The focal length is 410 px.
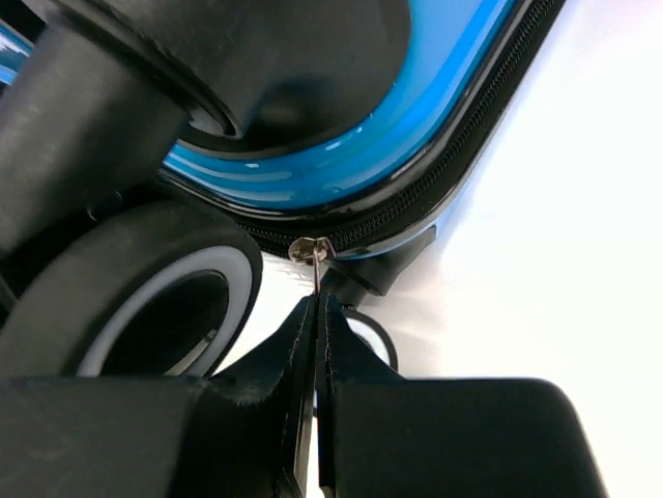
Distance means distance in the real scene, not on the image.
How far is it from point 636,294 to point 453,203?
4.14 inches

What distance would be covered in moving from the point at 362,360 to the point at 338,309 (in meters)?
0.04

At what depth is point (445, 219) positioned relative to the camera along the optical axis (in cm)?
24.6

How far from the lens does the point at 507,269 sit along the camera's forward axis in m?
0.23

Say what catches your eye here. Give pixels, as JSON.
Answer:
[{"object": "black-and-white wheel", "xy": [155, 311]}]

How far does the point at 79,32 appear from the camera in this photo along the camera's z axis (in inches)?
2.94

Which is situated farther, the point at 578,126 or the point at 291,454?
the point at 578,126

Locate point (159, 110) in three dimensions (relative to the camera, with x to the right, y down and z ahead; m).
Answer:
(-0.037, -0.030, 0.086)

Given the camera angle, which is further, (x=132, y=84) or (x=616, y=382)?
(x=616, y=382)

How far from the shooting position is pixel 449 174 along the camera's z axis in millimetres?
167

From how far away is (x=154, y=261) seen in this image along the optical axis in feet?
0.29

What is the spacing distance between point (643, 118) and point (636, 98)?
1.4cm

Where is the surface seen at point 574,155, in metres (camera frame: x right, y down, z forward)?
(0.140, -0.056, 0.236)

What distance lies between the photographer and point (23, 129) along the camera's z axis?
7.6cm

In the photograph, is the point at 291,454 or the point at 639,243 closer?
the point at 291,454

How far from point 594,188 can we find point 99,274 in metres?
0.25

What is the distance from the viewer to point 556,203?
23.2 centimetres

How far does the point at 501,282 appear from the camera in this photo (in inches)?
9.01
